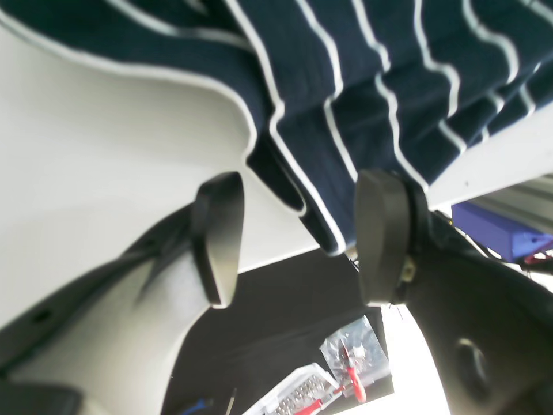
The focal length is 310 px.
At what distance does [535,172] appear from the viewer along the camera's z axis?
0.599 feet

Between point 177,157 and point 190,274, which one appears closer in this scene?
point 190,274

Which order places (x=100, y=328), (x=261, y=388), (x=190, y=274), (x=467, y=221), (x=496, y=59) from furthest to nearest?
(x=261, y=388) > (x=467, y=221) > (x=496, y=59) > (x=190, y=274) > (x=100, y=328)

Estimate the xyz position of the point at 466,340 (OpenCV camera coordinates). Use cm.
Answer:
(4.4, 3.1, 6.8)

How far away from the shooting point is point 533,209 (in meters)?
0.31

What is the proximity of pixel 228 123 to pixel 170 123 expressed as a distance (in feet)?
0.09

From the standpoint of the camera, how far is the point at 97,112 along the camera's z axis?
147mm

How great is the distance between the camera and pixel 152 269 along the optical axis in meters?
0.08

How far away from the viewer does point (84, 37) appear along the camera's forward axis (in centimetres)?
11.9

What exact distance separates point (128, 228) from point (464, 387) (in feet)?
0.51

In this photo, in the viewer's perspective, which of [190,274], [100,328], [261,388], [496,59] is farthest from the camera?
[261,388]

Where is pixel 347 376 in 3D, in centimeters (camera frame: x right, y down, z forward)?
(13.4, 31.8, 57.5)

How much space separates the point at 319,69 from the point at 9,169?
141 mm

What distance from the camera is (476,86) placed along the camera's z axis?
0.479 feet

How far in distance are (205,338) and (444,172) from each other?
0.51 metres

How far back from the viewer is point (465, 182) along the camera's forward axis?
0.592 feet

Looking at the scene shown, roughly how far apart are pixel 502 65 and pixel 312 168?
0.10 m

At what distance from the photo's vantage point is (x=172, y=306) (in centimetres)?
8.4

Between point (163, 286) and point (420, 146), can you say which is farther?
point (420, 146)

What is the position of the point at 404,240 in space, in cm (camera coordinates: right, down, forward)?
(3.5, 0.9, 8.3)

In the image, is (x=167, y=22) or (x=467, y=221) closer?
(x=167, y=22)

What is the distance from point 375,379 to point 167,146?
0.62 meters

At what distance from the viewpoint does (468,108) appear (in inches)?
6.26
